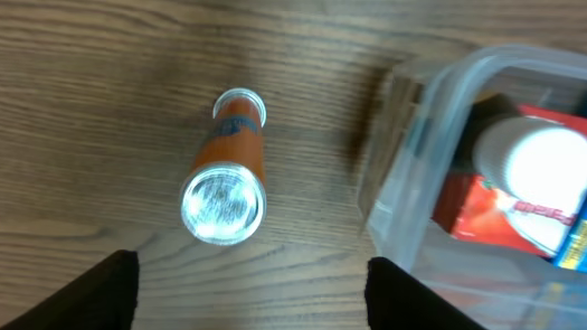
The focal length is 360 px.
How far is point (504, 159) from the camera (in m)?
0.131
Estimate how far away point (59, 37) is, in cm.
23.0
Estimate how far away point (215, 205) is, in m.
0.109
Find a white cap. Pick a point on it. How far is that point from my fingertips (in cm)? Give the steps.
Where the fingertips would meet: pixel (247, 270), depth ≈ 9.5 cm
White cap: pixel (536, 157), depth ≈ 12.6 cm
Forward = object depth - fingertip depth = 12.6 - 9.5 = 3.1 cm
Right of the fingertips ≈ 10.1 cm
Down from the fingertips ≈ -2.9 cm
Distance = √(forward² + right² + down²) = √(3.1² + 10.1² + (-2.9)²) = 11.0 cm
